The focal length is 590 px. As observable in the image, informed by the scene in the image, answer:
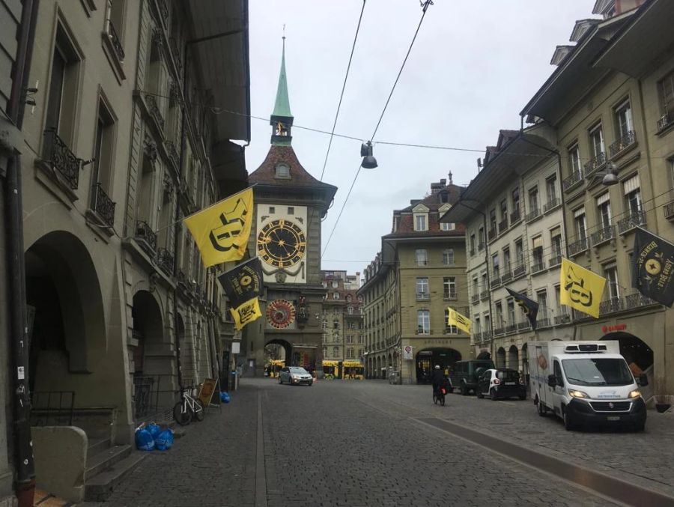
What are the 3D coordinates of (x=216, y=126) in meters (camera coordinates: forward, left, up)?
(30.55, 6.21, 6.50)

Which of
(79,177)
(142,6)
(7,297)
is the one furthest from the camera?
(142,6)

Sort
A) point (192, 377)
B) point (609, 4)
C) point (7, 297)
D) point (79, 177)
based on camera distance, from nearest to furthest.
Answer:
point (7, 297)
point (79, 177)
point (192, 377)
point (609, 4)

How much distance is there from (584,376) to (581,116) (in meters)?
16.8

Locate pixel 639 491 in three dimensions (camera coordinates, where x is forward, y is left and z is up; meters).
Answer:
(7.94, -4.03, -3.18)

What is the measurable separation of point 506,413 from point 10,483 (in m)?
18.1

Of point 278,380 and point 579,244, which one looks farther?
point 278,380

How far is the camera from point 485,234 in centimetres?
4306

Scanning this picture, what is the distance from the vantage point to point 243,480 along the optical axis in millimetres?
8672

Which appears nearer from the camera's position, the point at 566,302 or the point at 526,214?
the point at 566,302

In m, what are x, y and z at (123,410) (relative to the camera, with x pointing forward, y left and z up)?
(10.93, 3.92, -2.89)

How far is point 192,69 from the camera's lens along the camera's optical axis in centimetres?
2288

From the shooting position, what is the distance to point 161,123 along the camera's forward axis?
15.9 m

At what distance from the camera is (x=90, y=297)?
1076cm

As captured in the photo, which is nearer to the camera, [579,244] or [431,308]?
[579,244]

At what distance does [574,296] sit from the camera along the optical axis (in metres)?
23.1

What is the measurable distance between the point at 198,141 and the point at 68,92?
1525 centimetres

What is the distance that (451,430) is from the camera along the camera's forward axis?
50.5 feet

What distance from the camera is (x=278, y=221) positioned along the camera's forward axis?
64250 millimetres

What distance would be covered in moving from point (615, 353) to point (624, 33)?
11.8 meters

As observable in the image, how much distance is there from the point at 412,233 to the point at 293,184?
15.4 meters

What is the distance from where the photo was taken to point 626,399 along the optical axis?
1466 centimetres

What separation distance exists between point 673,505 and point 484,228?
37.1 meters
